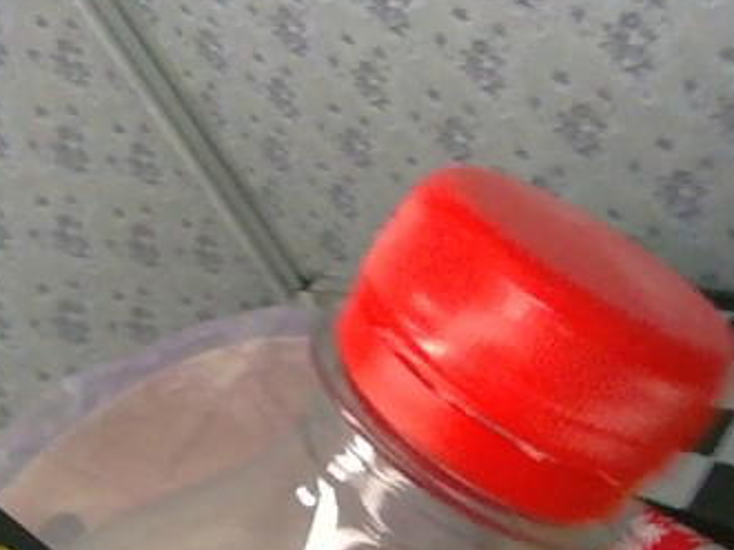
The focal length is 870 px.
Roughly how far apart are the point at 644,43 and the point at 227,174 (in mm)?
497

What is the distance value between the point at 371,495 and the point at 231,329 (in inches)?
12.24

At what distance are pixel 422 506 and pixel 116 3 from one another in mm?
842

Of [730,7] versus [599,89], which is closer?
[730,7]

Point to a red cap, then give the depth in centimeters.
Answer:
[531,338], 9.9 centimeters

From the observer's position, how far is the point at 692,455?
56.4 centimetres

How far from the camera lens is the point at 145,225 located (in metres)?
0.91

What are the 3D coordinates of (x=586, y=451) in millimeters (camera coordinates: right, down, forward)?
(24, 20, 99)

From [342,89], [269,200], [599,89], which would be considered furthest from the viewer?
[269,200]

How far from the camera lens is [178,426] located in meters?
0.43

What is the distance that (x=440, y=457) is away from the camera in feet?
0.34

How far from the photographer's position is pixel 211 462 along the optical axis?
45.0 cm

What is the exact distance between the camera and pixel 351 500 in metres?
0.11

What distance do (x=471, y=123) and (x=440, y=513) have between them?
2.119 feet

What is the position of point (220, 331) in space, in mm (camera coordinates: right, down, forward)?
(-71, 27, 412)

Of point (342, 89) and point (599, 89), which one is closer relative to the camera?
point (599, 89)

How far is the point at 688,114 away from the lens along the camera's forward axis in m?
0.62

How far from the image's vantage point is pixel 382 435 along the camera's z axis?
10.6 centimetres
